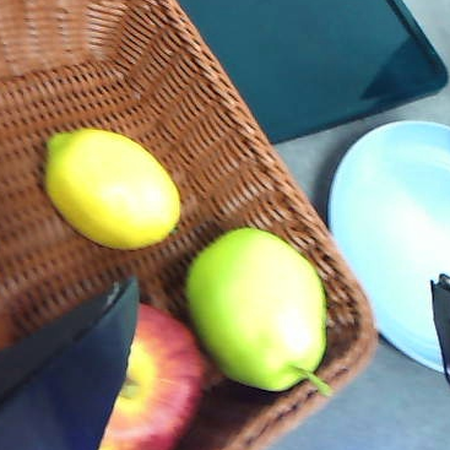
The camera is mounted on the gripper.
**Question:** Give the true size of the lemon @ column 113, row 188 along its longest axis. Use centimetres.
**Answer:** Taking its longest dimension, the lemon @ column 113, row 188 measures about 8.3 cm.

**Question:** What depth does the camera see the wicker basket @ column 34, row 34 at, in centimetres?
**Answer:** The distance from the camera to the wicker basket @ column 34, row 34 is 35.1 cm.

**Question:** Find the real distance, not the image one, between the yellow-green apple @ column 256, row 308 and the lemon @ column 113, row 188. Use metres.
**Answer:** Straight-line distance, the yellow-green apple @ column 256, row 308 to the lemon @ column 113, row 188: 0.098 m.

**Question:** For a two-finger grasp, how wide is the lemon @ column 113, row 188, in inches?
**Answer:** Measured across, the lemon @ column 113, row 188 comes to 2.2 in.

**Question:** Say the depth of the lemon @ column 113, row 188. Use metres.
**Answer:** Measured from the camera, the lemon @ column 113, row 188 is 0.291 m away.

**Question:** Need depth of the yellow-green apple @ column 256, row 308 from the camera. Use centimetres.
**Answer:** The yellow-green apple @ column 256, row 308 appears at a camera distance of 27.0 cm.

